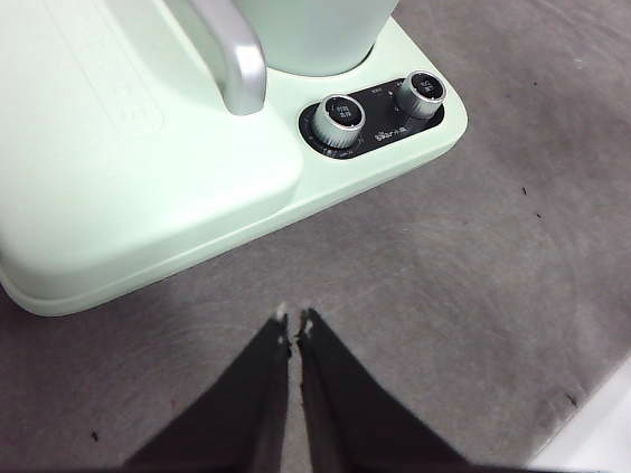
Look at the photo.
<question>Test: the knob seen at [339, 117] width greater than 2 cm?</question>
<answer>Yep</answer>
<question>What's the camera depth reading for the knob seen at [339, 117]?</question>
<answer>Roughly 34.6 cm</answer>
